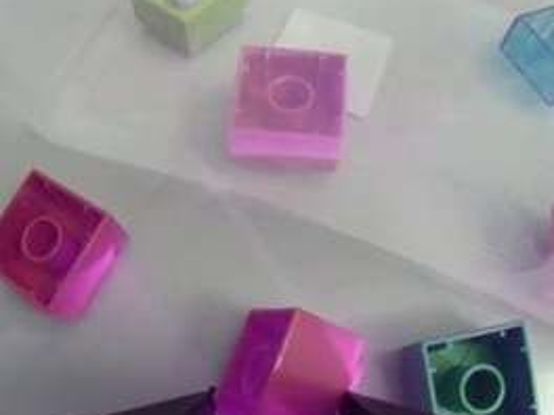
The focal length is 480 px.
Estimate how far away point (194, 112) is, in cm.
15.2
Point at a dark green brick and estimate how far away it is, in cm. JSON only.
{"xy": [483, 380], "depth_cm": 11.8}
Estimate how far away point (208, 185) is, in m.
0.146
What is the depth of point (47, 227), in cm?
12.3
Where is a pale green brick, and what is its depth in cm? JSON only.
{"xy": [189, 3], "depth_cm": 13.7}
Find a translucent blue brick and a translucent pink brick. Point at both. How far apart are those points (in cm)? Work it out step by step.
Translucent blue brick: at (552, 51), depth ≈ 13.5 cm
Translucent pink brick: at (286, 103), depth ≈ 12.9 cm
Gap in the image plane ≈ 9.9 cm
Depth gap = 13.5 - 12.9 = 0.6 cm
Distance = sqrt(gap in the image plane^2 + depth gap^2) = sqrt(9.9^2 + 0.6^2) = 9.9 cm
